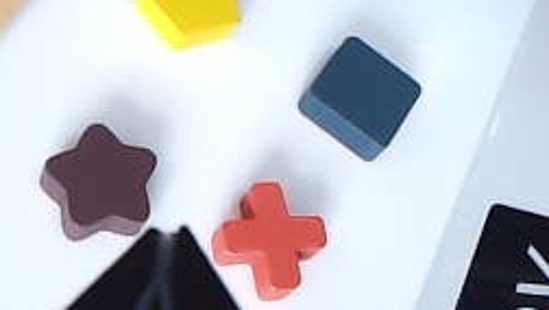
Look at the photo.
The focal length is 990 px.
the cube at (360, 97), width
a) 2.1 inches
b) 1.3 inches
b
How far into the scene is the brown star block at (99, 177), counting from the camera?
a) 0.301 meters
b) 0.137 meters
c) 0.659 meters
a
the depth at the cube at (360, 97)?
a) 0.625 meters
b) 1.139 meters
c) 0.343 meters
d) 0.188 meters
c
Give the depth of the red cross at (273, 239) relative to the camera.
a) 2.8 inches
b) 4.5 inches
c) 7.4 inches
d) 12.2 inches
d
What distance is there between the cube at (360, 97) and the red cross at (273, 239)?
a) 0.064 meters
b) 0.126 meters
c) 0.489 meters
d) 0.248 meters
a
